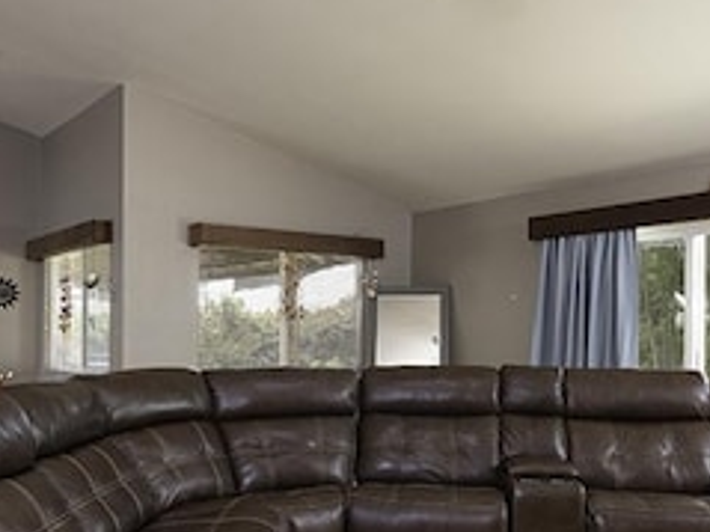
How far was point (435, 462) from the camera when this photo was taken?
401 centimetres

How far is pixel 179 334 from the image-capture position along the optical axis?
20.5ft

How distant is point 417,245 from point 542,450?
3.73 m

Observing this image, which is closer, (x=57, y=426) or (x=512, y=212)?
(x=57, y=426)

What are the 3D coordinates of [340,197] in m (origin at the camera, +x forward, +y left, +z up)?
(7.19, 0.14, 0.54)

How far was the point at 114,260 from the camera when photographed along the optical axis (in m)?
6.24

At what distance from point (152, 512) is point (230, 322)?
3754 mm

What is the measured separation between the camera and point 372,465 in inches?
158

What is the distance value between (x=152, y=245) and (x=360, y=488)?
319cm

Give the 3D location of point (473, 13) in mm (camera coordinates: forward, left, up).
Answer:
(4493, -601, 1263)

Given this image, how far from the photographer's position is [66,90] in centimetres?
666

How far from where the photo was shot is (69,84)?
652 centimetres

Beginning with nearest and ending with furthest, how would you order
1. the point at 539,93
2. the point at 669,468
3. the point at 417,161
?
1. the point at 669,468
2. the point at 539,93
3. the point at 417,161

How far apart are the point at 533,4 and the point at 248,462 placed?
264 centimetres

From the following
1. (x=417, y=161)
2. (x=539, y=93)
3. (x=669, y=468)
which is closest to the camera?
(x=669, y=468)

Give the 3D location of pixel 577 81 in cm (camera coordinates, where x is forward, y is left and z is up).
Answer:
(495, -126, 101)

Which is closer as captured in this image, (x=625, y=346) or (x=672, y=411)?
(x=672, y=411)

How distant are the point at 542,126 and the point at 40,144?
15.5 feet

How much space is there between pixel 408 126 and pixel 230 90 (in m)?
1.28

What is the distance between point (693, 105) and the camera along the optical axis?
4947 mm

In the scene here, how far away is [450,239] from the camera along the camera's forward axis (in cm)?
725

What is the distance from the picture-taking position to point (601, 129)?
17.9ft
